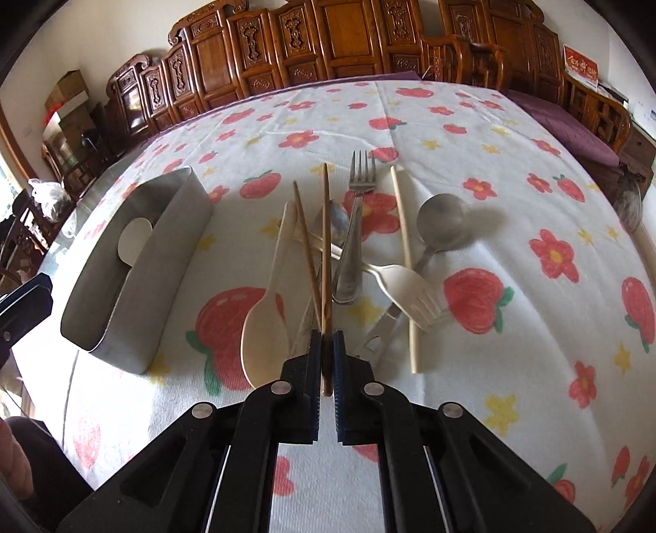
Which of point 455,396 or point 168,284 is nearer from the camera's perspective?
point 455,396

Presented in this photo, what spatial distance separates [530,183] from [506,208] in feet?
0.25

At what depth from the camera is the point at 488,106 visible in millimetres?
327

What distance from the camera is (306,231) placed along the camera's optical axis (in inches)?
8.05

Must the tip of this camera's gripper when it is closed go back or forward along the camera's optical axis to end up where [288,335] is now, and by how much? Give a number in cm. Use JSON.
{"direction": "forward", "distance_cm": 2.7}

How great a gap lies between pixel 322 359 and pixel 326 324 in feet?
0.07

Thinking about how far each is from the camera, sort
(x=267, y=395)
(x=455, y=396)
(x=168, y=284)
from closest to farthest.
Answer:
(x=267, y=395) < (x=455, y=396) < (x=168, y=284)

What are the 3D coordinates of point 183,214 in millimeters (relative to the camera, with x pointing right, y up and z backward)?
(-134, 59, -205)

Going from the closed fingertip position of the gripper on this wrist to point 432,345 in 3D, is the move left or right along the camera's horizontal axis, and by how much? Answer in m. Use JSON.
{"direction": "right", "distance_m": 0.063}

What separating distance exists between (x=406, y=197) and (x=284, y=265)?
0.12 m

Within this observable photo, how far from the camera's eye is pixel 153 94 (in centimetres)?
98.0

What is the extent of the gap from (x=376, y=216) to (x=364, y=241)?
0.03 m

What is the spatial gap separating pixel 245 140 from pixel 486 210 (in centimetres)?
36.3

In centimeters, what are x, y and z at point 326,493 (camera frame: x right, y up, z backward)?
(0.0, -11.9, -10.1)

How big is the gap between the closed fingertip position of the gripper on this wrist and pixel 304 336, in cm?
3.3

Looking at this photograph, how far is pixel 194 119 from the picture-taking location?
103.5cm

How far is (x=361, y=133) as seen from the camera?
0.30 m

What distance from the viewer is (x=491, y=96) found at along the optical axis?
0.36m

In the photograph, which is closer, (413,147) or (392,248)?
(392,248)

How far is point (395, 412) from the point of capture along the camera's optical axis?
0.220 feet

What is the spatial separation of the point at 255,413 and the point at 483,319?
0.471 ft

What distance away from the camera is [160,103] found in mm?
1031

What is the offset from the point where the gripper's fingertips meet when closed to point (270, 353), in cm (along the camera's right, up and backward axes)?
(-3.3, -0.8, -1.0)

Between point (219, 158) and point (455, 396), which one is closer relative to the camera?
point (455, 396)

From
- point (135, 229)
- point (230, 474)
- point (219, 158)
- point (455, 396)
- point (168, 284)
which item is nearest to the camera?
point (230, 474)

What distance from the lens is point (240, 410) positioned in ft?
0.23

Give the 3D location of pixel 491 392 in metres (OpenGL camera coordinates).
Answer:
(0.096, -0.068, -0.113)
